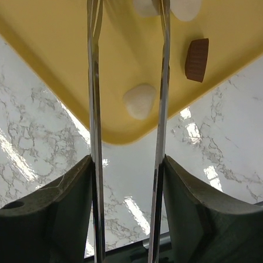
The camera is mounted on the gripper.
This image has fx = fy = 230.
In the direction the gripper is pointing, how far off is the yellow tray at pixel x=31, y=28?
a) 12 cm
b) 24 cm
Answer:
a
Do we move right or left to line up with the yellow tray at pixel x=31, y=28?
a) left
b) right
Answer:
a
